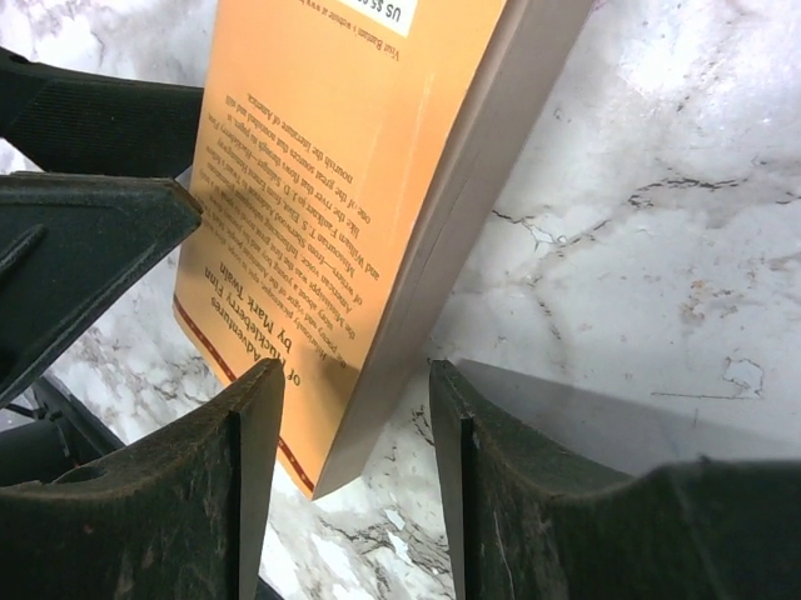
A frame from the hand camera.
How far off are the gripper fingertips from the orange book at (361, 88), in millimetres?
Answer:
72 millimeters
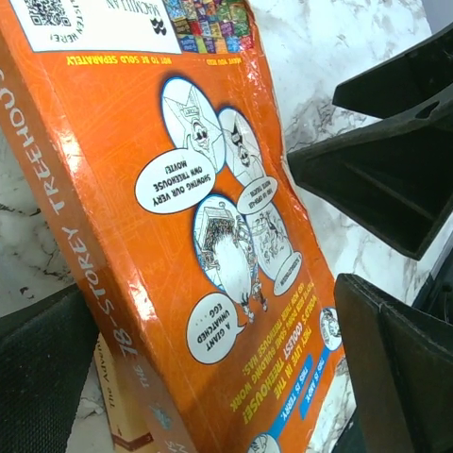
How far off are the gripper fingertips from the orange book at (137, 113), in millimetres?
Answer:
64 millimeters
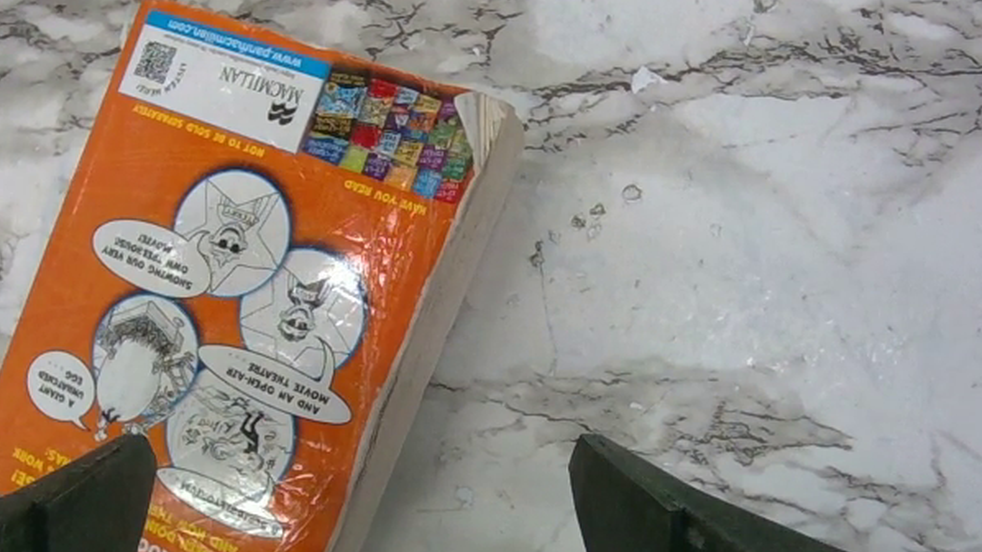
How far off are the gripper fingertips from the orange book at (294, 174), in millimetres?
Answer:
96 millimeters
